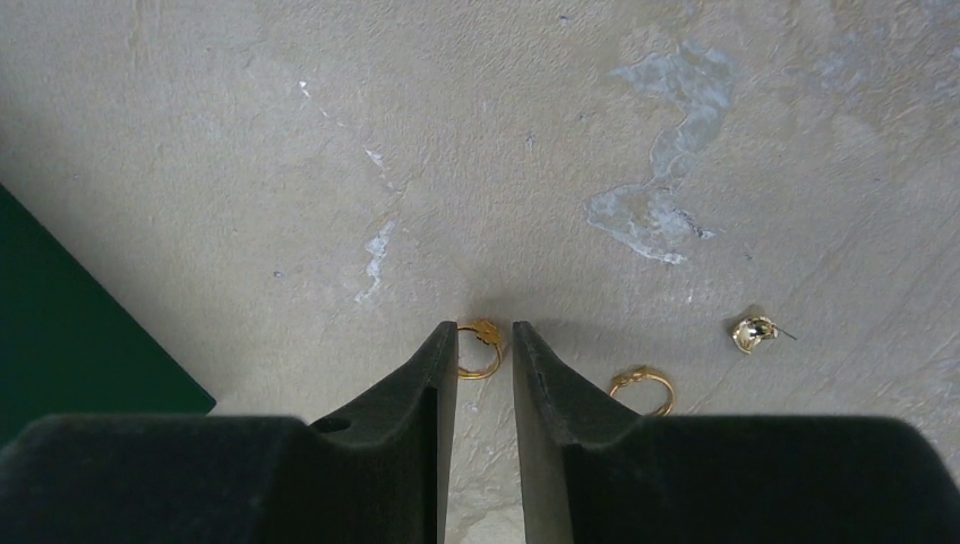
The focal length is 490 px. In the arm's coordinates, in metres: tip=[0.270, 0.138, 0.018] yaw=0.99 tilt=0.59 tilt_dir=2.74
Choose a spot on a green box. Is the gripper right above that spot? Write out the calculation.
Green box: at (69, 329)
Where the gripper would land: (487, 318)
Error right in the image ≈ -0.132 m
Error up in the image ≈ -0.002 m
Image right, in the arm's axes = (cos(yaw), sin(yaw)) = (cos(0.99), sin(0.99)) = (0.549, 0.836)
Image up, in the arm's axes = (-sin(yaw), cos(yaw)) = (-0.836, 0.549)
Move = error right × image right + error up × image up = -0.132 × (0.549, 0.836) + (-0.002) × (-0.836, 0.549) = (-0.071, -0.111) m
New position = tip + move = (0.270, 0.138) + (-0.071, -0.111) = (0.199, 0.027) m
Distance to move = √((-0.071)² + (-0.111)²) = 0.132 m
Lined up (within 0.02 m)? 0.132 ≥ 0.02, so no
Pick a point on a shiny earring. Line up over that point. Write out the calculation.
Shiny earring: at (750, 331)
Where the gripper would land: (487, 318)
Error right in the image ≈ 0.081 m
Error up in the image ≈ -0.001 m
Image right, in the arm's axes = (cos(yaw), sin(yaw)) = (cos(0.99), sin(0.99)) = (0.549, 0.836)
Image up, in the arm's axes = (-sin(yaw), cos(yaw)) = (-0.836, 0.549)
Move = error right × image right + error up × image up = 0.081 × (0.549, 0.836) + (-0.001) × (-0.836, 0.549) = (0.045, 0.067) m
New position = tip + move = (0.270, 0.138) + (0.045, 0.067) = (0.315, 0.205) m
Distance to move = √(0.045² + 0.067²) = 0.081 m
Lined up before moving (within 0.02 m)? 0.081 ≥ 0.02, so no
